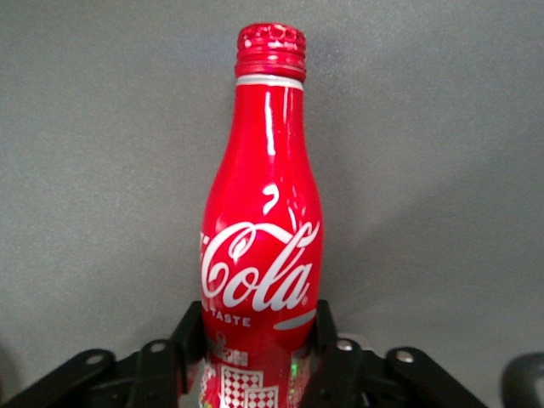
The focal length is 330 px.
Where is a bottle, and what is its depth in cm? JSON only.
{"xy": [261, 237], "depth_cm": 11.3}
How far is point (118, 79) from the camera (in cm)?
15.7
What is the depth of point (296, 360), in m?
0.128
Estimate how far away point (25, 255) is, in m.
0.170
